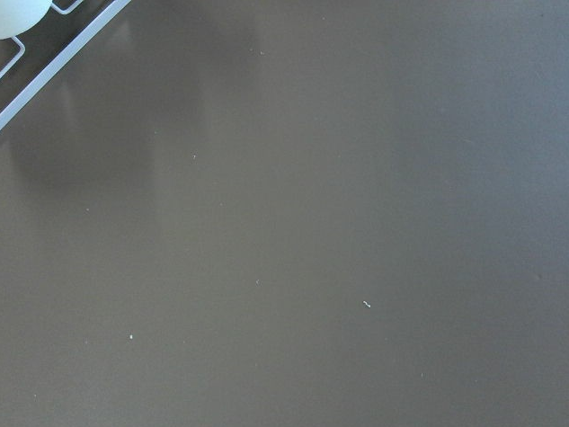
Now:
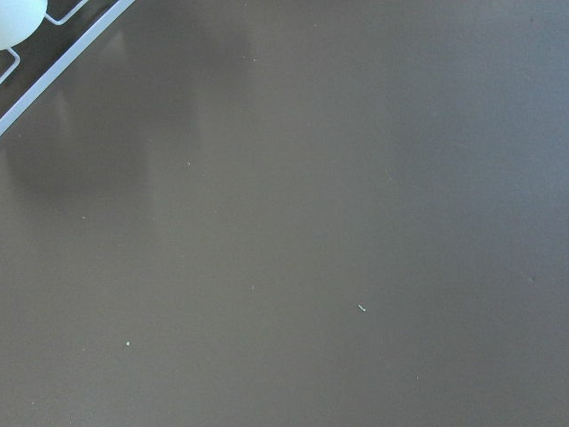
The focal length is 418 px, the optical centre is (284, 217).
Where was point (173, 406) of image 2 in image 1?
[175, 400]
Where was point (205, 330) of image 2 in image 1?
[209, 324]
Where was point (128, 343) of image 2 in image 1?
[131, 337]
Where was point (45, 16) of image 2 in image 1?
[51, 5]
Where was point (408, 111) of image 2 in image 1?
[416, 106]
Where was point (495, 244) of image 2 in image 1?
[502, 242]
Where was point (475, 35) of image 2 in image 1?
[485, 30]
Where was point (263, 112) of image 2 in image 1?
[270, 106]
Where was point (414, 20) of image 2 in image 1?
[424, 14]
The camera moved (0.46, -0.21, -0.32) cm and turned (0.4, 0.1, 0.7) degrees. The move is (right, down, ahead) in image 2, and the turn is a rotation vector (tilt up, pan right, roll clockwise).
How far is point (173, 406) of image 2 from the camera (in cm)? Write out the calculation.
Same point in image 1: (175, 400)
Lens distortion: small
Corrected for the turn = (175, 400) rotated by (-0.4, -0.1, -0.7) degrees = (176, 405)
Shift in x = 176 - 173 = 3 px, too small to triangulate
Estimated depth ≈ 36.3 cm
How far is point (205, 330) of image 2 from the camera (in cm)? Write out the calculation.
Same point in image 1: (209, 324)
Lens distortion: small
Corrected for the turn = (209, 324) rotated by (-0.4, -0.1, -0.7) degrees = (209, 328)
Shift in x = 209 - 205 = 4 px, too small to triangulate
Estimated depth ≈ 36.7 cm
